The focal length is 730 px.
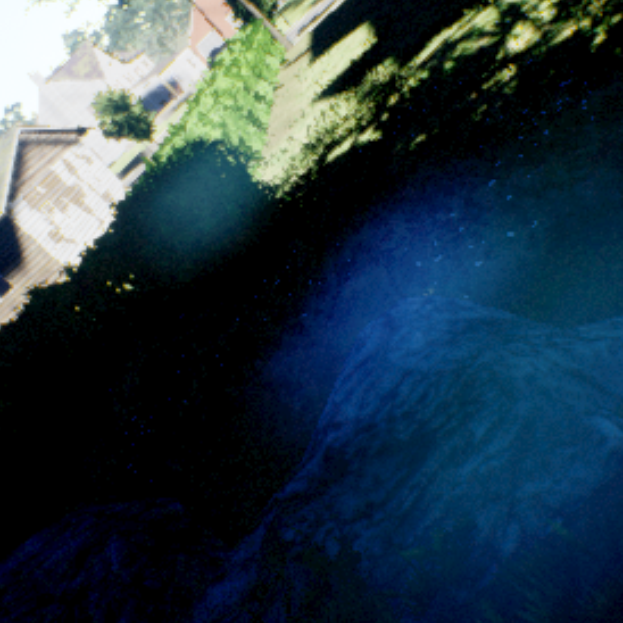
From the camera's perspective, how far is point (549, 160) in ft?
28.2

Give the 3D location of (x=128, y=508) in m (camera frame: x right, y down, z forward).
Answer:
(-1.04, 1.09, 4.27)

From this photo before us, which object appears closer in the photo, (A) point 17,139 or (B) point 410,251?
(B) point 410,251

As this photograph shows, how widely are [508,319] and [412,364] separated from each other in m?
0.56

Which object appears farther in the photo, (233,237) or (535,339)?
(233,237)

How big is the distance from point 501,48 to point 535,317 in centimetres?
777

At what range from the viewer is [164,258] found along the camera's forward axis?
13604mm

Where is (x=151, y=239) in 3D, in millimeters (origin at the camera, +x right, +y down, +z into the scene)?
(-3005, -1386, 13475)

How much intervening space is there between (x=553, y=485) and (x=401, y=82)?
547 inches

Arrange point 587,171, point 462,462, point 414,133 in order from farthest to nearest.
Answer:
point 414,133, point 587,171, point 462,462

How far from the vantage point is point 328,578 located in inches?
83.2

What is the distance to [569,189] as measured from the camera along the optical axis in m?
7.80

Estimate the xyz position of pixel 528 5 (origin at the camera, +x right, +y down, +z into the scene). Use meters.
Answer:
(4.00, -5.66, 12.94)

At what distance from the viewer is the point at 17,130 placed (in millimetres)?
30076

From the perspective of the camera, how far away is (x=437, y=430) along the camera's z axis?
2.27 m

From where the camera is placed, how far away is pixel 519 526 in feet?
6.09

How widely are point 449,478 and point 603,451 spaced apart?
445 millimetres

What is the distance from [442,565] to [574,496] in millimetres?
394

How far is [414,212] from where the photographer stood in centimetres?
1035

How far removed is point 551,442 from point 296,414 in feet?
22.2

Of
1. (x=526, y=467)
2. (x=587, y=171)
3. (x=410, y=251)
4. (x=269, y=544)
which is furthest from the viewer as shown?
(x=410, y=251)

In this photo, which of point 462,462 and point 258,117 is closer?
point 462,462

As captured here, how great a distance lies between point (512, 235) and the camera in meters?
7.88
